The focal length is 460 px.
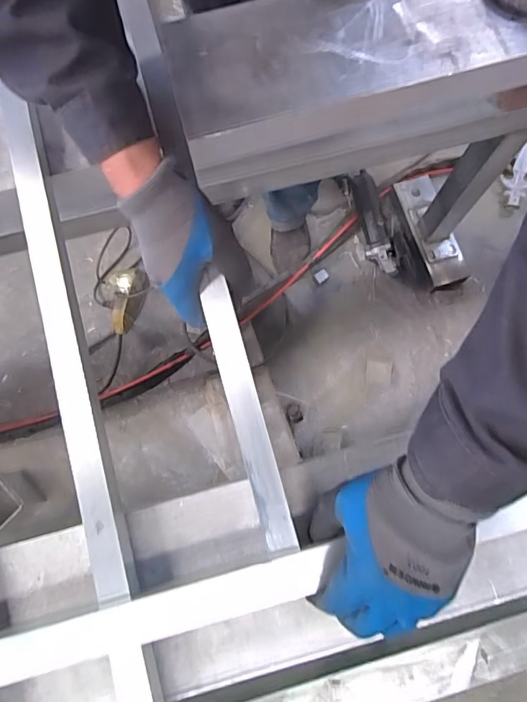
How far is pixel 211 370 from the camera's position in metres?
1.114

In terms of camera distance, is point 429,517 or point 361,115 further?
point 361,115

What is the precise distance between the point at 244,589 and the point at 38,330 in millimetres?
946

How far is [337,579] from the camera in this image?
0.330m

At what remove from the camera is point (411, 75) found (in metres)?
0.487

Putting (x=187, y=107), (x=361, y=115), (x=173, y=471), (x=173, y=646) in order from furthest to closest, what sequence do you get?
(x=173, y=471) > (x=361, y=115) > (x=187, y=107) > (x=173, y=646)

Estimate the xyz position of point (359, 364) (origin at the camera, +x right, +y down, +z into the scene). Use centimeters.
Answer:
(23.2, 3.2, 111.0)

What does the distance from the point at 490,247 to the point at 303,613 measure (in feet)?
3.458

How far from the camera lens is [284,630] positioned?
1.249ft

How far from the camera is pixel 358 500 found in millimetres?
332

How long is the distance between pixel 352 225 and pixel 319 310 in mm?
232

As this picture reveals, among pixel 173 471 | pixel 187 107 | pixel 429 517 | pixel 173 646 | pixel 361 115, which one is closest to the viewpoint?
pixel 429 517

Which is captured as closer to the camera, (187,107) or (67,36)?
(67,36)

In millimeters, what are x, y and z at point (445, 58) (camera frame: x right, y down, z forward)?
(193, -310, 489)

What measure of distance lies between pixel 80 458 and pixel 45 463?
83.7 cm

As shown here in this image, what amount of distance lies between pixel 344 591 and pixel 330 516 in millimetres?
53

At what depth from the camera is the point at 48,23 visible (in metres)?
0.317

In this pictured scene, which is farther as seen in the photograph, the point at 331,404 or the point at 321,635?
the point at 331,404

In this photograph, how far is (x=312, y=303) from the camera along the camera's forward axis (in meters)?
1.142

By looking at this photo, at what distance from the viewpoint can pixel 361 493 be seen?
334mm

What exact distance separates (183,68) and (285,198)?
0.547 metres

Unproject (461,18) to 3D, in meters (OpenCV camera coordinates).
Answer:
(0.216, -0.363, 0.503)

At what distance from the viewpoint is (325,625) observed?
378 mm
